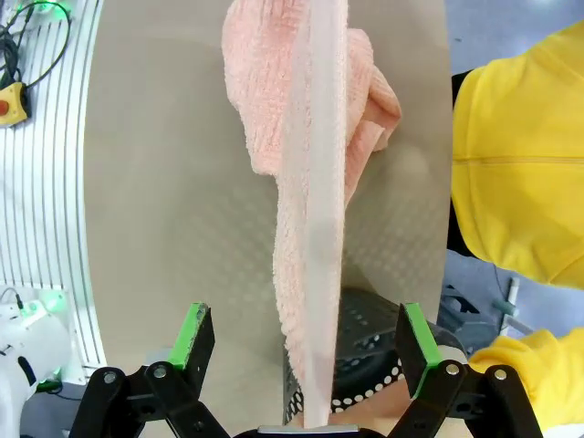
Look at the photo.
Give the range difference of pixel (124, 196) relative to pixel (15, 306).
Approximately -7.2 cm.
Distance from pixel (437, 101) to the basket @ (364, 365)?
~47.3 cm
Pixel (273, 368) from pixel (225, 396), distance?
I'd say 10.3 cm.
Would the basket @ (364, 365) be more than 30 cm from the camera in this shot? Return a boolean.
true
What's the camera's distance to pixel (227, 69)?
About 36.9 cm.
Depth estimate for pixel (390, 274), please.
Close to 52.5 cm.
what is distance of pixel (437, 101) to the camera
I'd say 49.6 cm.
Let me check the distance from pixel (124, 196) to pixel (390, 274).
Somewhere around 43.5 cm.
